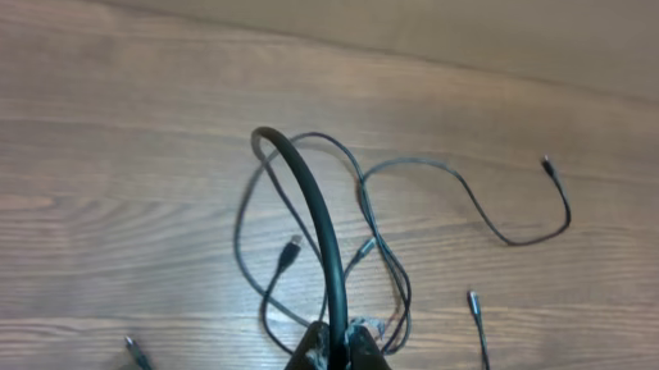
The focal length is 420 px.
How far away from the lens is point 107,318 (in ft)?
1.395

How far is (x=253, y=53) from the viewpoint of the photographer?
22.45 inches

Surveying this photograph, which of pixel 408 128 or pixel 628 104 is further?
pixel 628 104

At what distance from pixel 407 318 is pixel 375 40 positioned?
390mm

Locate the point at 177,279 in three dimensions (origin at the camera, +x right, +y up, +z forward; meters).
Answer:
(-0.164, -0.103, 0.454)

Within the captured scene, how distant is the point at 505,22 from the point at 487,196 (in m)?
0.246

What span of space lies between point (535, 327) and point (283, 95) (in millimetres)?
466

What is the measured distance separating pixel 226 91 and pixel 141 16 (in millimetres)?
145

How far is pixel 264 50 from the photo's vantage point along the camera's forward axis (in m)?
0.576

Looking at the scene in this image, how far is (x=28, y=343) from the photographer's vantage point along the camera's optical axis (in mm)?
401

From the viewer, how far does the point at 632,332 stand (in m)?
0.595

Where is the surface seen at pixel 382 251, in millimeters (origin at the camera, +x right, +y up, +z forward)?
(68, -85, 528)

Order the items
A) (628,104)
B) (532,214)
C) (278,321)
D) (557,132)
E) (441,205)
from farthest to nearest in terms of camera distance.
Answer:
(628,104) → (557,132) → (532,214) → (441,205) → (278,321)

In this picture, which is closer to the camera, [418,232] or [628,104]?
[418,232]

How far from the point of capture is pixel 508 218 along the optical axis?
1.963 ft

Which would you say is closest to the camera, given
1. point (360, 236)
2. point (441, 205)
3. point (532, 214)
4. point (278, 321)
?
point (278, 321)

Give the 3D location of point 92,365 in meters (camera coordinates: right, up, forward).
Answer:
(-0.232, -0.177, 0.409)

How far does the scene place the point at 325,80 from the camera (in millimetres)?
588

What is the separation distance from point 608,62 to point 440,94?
29.3cm

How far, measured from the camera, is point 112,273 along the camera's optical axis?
439mm

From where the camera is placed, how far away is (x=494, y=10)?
55.8 centimetres
